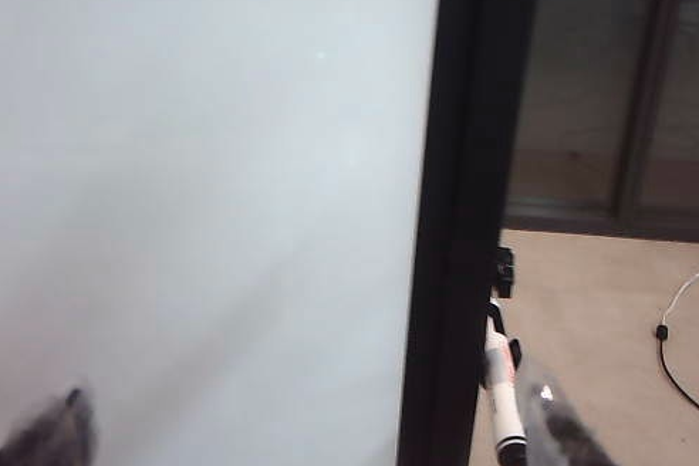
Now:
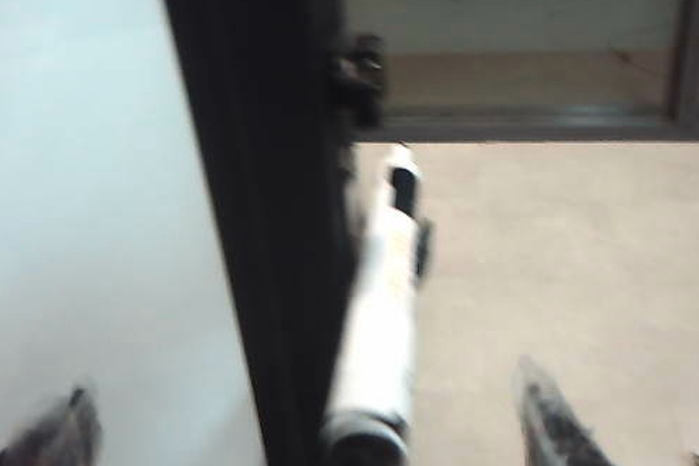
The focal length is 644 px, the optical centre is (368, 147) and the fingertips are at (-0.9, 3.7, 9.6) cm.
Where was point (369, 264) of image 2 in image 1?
[495, 365]
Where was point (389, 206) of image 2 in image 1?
[493, 331]
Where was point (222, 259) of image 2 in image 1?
[404, 356]
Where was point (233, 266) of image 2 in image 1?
[409, 361]
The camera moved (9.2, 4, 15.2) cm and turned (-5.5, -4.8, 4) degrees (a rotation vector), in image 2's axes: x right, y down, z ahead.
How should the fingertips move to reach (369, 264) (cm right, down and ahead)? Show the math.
Same point in image 1: (495, 365)
Lens distortion: small
Corrected for the turn = (495, 365) rotated by (5.5, 4.8, -4) degrees = (561, 291)
Disparity in x = 561 − 369 = 192 px
Pixels from centre = 561 − 368 = 193 px
Depth = (focal length × move right − pixels from centre × move ahead) / disparity = (644 × 9.2 − 193 × 15.2) / 192 = (5924.8 − 2933.6) / 192 = 2991.2 / 192 = 15.6 cm
Right of the camera = (x − centre x) × depth / focal length = (369 − 368) × 15.6 / 644 = 0.0 cm
Down from the camera = (y − centre y) × depth / focal length = (264 − 147) × 15.6 / 644 = 2.8 cm
Offset = (right, down, depth) − fingertips = (0.0, 2.8, 15.6) − (-0.9, 3.7, 9.6) = (0.9, -0.9, 6.0) cm
Would the fingertips close on that exact spot? no
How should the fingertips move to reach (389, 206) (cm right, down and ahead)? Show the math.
Same point in image 1: (493, 331)
Lens distortion: small
Corrected for the turn = (493, 331) rotated by (5.5, 4.8, -4) degrees = (557, 258)
Disparity in x = 557 − 389 = 168 px
Pixels from centre = 557 − 368 = 189 px
Depth = (focal length × move right − pixels from centre × move ahead) / disparity = (644 × 9.2 − 189 × 15.2) / 168 = (5924.8 − 2872.8) / 168 = 3052 / 168 = 18.2 cm
Right of the camera = (x − centre x) × depth / focal length = (389 − 368) × 18.2 / 644 = 0.6 cm
Down from the camera = (y − centre y) × depth / focal length = (206 − 147) × 18.2 / 644 = 1.7 cm
Offset = (right, down, depth) − fingertips = (0.6, 1.7, 18.2) − (-0.9, 3.7, 9.6) = (1.5, -2.0, 8.6) cm
Would the fingertips close on that exact spot? no
